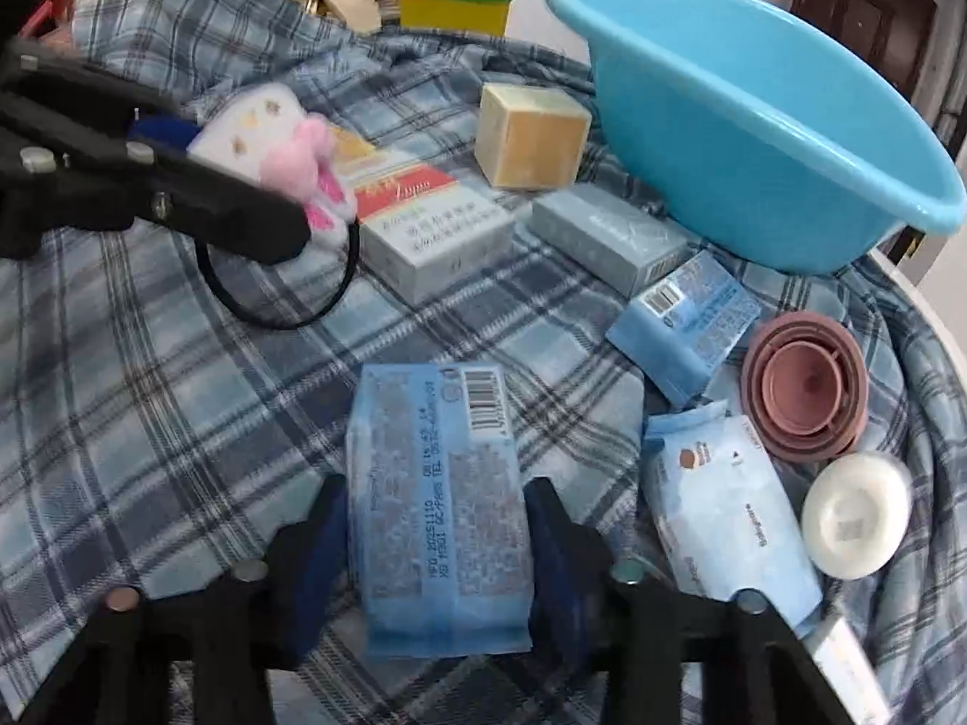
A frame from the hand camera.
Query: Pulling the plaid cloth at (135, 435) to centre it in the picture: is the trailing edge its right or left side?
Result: left
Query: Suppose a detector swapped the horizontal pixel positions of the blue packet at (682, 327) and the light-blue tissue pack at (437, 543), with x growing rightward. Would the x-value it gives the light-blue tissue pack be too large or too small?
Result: too large
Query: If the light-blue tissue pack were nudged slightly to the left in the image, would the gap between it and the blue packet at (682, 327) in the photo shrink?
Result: no
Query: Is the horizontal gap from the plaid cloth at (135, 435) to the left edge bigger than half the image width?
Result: no
